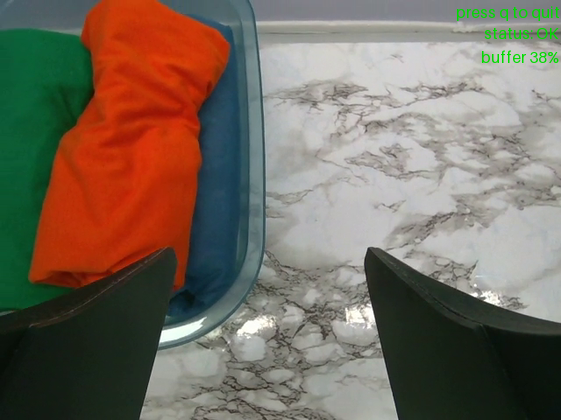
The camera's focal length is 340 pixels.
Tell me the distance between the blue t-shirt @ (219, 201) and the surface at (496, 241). The direct distance between the blue t-shirt @ (219, 201) and the surface at (496, 241) works out to 27.5 centimeters.
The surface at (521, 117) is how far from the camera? From where the picture was taken, the surface at (521, 117) is about 39.6 centimeters away.
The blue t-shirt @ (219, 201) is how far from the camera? The estimated depth of the blue t-shirt @ (219, 201) from the camera is 28.2 centimeters.
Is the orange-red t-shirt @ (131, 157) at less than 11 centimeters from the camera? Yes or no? No
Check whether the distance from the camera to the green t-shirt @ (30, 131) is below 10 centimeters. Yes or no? No
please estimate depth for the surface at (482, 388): The distance from the camera to the surface at (482, 388) is 6.3 centimeters.
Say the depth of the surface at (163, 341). The distance from the camera to the surface at (163, 341) is 22.2 centimeters.
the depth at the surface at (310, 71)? The photo places the surface at (310, 71) at a depth of 40.5 centimeters.
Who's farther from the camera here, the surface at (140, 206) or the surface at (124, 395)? Between the surface at (140, 206) and the surface at (124, 395), the greater distance from the camera belongs to the surface at (140, 206).
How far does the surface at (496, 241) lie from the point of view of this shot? The depth at the surface at (496, 241) is 34.1 centimeters.
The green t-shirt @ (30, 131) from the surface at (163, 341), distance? The 3D distance between the green t-shirt @ (30, 131) and the surface at (163, 341) comes to 17.5 centimeters.
